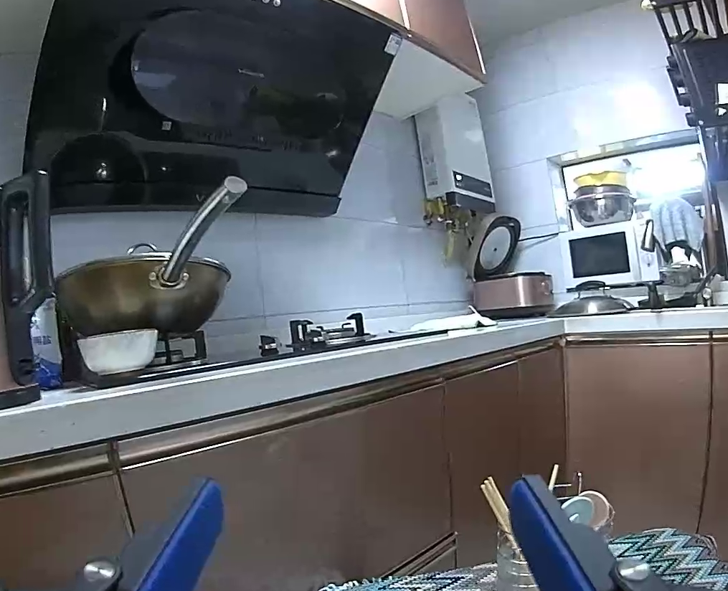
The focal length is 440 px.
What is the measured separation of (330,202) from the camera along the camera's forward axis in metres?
1.314

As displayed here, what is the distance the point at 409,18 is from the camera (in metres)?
1.139

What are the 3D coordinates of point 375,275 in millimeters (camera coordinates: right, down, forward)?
(39, -67, 1499)

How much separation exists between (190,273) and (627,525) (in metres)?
1.313

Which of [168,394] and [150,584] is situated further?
[168,394]

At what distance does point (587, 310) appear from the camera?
1217 millimetres

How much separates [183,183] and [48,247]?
64.0 cm

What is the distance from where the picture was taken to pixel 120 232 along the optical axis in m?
0.946

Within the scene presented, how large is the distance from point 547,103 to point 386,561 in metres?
1.896

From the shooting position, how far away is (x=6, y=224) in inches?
14.81

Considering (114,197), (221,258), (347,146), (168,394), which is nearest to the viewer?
(168,394)

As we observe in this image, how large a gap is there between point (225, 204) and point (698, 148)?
1.816 metres

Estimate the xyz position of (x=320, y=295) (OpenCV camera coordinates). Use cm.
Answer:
(-13.2, -0.2, 132.9)

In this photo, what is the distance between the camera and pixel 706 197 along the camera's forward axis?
1.241 meters

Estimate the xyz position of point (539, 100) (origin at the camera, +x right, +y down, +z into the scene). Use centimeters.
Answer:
(78.3, -91.9, 176.7)

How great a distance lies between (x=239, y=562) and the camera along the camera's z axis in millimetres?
464

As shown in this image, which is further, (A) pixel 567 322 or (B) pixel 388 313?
(B) pixel 388 313

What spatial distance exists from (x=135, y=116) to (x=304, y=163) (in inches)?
19.05

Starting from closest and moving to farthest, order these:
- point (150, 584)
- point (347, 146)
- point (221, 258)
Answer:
point (150, 584)
point (221, 258)
point (347, 146)

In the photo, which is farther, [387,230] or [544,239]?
[544,239]

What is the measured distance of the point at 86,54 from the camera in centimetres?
65.1

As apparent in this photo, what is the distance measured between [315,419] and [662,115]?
1.764 metres

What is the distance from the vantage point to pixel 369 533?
2.022ft
